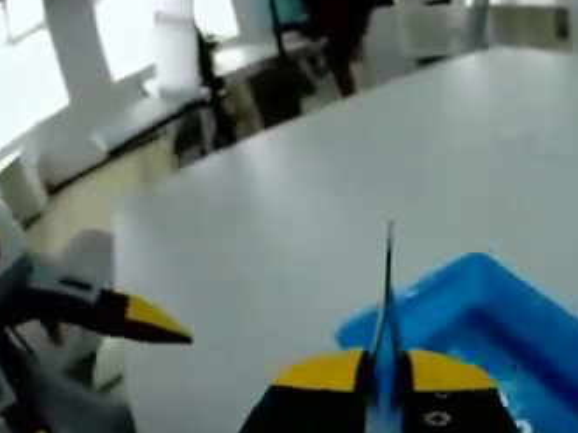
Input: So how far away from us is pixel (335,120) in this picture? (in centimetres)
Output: About 73.3 centimetres.
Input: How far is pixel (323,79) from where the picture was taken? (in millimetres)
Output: Depth: 2379 millimetres.
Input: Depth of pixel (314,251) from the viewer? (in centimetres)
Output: I'd say 39.9 centimetres.
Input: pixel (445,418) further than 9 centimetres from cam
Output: No
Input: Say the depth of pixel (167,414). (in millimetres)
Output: The camera is 274 millimetres from pixel (167,414).
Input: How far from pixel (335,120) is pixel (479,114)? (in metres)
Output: 0.290 metres or so.
